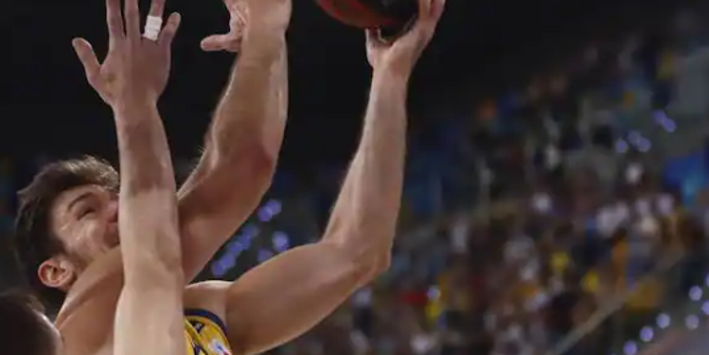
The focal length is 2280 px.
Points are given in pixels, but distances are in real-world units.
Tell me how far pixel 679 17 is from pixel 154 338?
17345 mm

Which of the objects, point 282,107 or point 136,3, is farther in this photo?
point 282,107

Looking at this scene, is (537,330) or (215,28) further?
(215,28)

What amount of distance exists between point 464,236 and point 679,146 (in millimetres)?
2618

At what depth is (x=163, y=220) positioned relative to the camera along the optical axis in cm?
319

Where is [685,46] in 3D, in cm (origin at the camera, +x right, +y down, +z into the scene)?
(278, -110, 1934)

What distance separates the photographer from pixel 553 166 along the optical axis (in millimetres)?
19955

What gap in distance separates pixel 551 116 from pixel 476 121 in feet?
5.70

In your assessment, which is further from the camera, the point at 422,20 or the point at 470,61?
the point at 470,61

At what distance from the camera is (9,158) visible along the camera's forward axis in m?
23.9

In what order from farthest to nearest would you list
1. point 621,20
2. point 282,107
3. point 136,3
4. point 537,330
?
point 621,20 → point 537,330 → point 282,107 → point 136,3

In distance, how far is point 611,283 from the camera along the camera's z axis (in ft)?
57.2

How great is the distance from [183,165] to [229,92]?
59.4 feet

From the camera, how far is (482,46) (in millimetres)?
22369

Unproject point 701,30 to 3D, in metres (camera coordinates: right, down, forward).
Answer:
(2.90, -1.22, 19.29)

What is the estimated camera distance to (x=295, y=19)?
2105cm

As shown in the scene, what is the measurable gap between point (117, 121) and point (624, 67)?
17.2m

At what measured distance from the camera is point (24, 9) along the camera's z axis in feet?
68.6

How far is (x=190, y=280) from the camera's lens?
4.00 meters

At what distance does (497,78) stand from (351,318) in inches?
140

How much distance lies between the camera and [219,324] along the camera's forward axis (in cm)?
392

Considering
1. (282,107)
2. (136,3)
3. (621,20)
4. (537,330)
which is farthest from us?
(621,20)

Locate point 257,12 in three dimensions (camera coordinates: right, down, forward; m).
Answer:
(-0.17, -0.28, 3.92)
